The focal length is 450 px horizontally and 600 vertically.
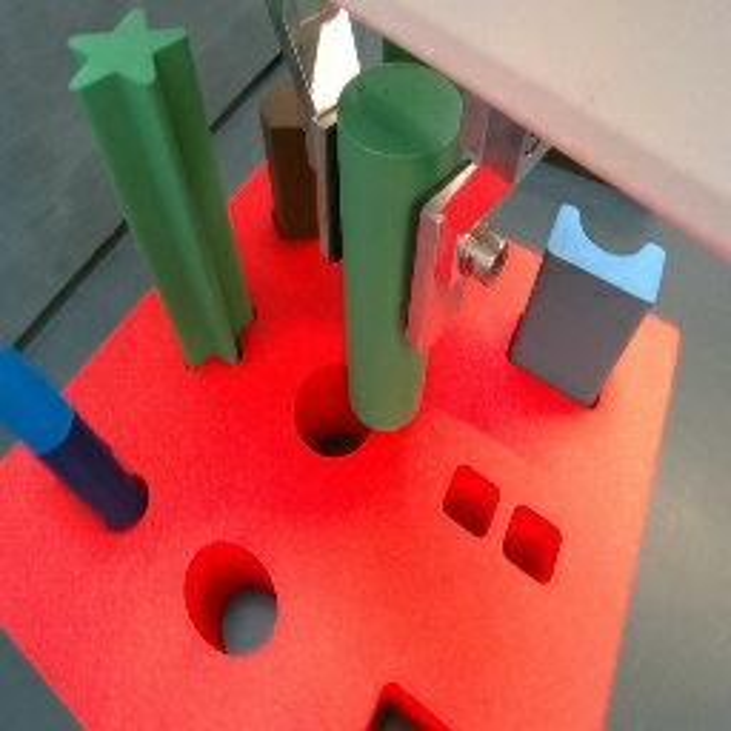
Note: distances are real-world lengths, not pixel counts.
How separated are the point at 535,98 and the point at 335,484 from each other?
134mm

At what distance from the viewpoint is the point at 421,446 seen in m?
0.184

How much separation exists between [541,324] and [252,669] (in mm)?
146

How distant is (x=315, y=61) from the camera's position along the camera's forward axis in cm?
12.9

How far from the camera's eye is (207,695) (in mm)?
147

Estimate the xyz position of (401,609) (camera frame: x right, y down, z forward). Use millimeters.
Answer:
(16, 64, 157)

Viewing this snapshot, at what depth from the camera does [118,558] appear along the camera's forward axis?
0.167 m

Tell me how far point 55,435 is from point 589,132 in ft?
0.482

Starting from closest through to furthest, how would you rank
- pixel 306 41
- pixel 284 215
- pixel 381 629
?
pixel 306 41 < pixel 381 629 < pixel 284 215

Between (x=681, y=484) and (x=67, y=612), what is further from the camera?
(x=681, y=484)

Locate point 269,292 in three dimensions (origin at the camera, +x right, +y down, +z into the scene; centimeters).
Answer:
(-4.3, -2.8, 22.3)

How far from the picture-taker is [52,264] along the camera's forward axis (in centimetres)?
28.2

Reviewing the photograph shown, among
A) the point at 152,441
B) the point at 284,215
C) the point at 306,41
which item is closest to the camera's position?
the point at 306,41

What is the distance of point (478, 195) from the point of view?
109mm

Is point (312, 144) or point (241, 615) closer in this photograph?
point (312, 144)

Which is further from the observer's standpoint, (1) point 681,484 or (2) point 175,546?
(1) point 681,484

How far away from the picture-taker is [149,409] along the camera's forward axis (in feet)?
0.640

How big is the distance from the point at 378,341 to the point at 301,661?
0.086 m

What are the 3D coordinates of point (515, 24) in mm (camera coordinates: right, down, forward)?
(24, -38, 66)

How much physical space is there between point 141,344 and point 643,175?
0.675ft

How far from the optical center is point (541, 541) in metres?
0.179

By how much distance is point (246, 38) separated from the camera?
1.255ft

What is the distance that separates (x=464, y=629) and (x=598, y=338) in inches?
3.77
